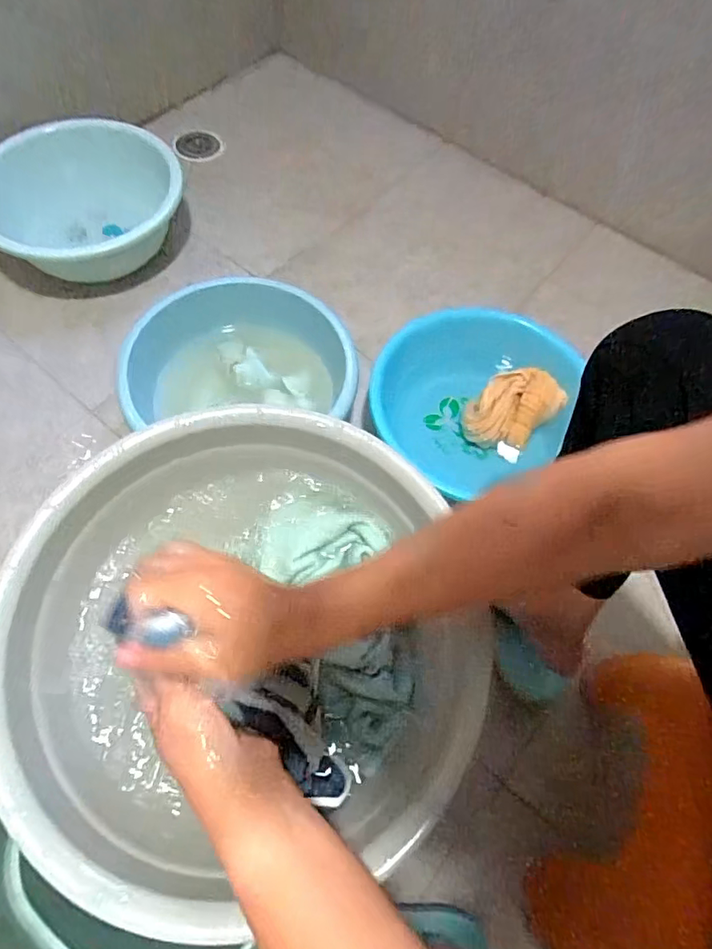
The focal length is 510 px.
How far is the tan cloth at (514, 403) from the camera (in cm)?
77.6
